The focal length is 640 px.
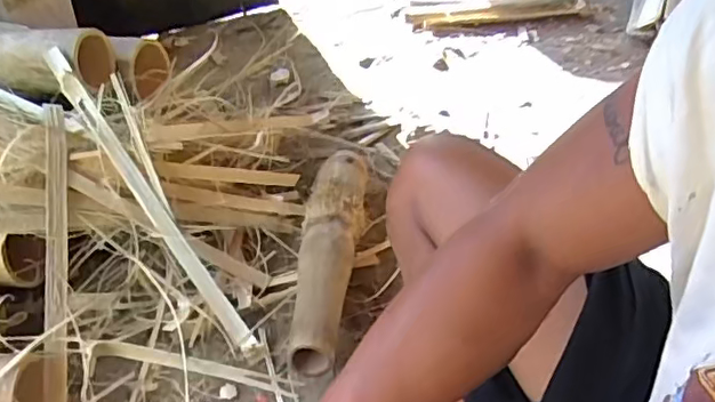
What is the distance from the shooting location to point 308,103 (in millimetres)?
1450

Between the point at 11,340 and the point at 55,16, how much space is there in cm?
83.5

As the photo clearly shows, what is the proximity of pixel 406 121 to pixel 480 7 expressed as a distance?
0.754 m

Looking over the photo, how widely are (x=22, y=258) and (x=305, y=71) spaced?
90.2 centimetres

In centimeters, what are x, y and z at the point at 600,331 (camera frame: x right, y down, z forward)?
(19.2, 10.3, 50.9)

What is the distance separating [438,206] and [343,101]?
2.827ft

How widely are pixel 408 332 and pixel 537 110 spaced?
1.073m

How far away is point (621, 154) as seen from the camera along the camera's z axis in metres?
0.320

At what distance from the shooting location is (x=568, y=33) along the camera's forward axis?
5.819ft

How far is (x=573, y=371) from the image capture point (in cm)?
51.4

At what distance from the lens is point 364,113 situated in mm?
1391

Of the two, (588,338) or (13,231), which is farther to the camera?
(13,231)

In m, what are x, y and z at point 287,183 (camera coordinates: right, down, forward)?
(-0.118, -0.030, 1.082)

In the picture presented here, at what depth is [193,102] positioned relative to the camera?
3.376 ft

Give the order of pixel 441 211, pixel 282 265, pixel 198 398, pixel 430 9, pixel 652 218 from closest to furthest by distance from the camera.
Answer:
pixel 652 218 < pixel 441 211 < pixel 198 398 < pixel 282 265 < pixel 430 9

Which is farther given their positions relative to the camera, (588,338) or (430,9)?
(430,9)

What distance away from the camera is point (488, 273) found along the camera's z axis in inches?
15.79

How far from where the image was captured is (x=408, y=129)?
130.5 centimetres

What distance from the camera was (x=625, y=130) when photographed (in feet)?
1.042

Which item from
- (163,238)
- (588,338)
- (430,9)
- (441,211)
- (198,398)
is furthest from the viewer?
(430,9)

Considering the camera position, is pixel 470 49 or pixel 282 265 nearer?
pixel 282 265

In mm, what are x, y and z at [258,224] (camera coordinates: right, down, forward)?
(-155, 37, 1010)

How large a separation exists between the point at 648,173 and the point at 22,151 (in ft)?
2.671
